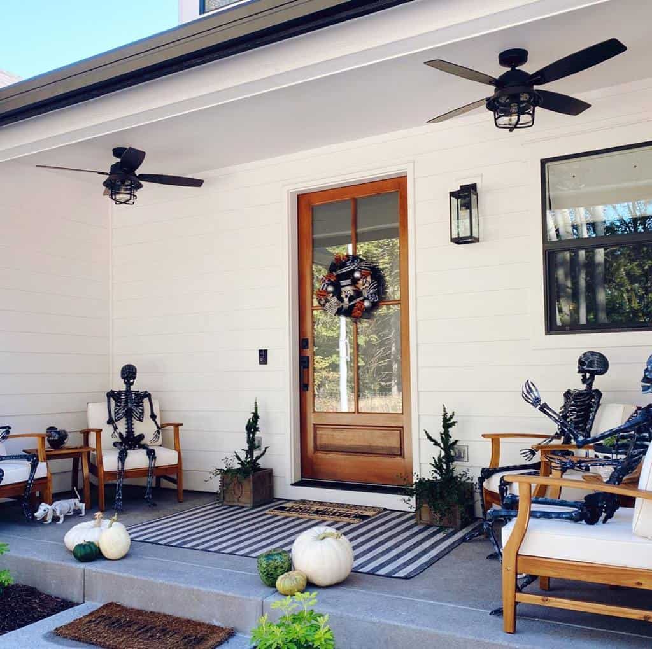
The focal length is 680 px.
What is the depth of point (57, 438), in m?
5.062
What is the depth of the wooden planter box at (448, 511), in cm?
439.1
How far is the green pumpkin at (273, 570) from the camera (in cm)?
317.2
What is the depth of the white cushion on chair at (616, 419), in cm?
385.2
